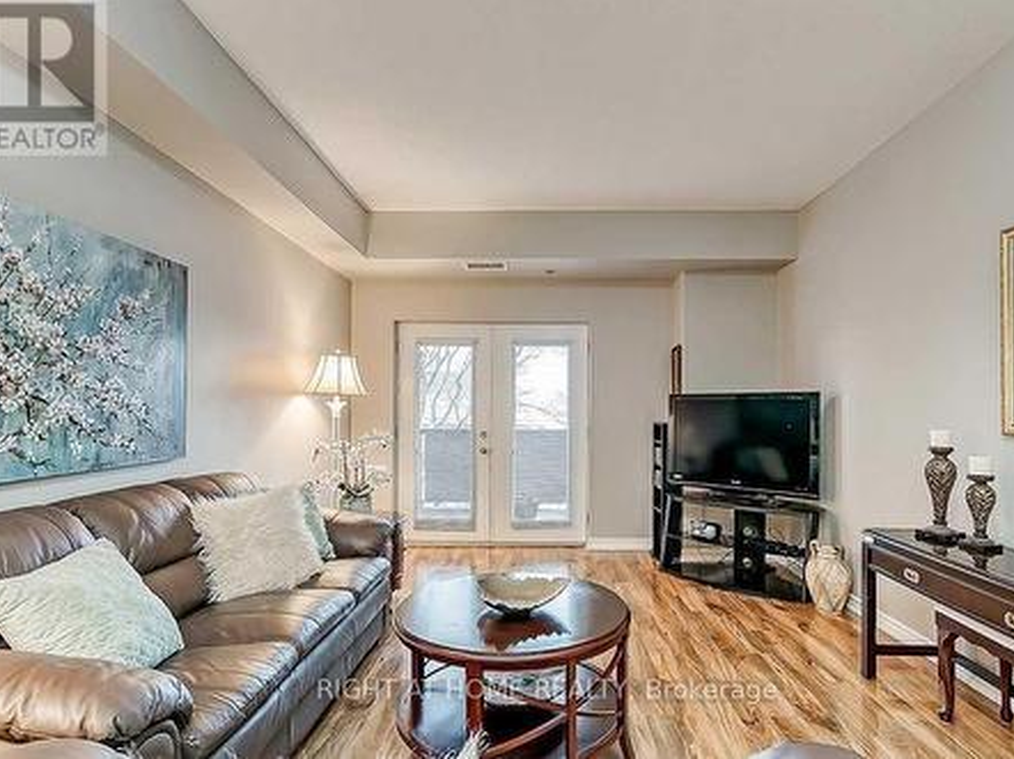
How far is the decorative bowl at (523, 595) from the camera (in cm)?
254.1
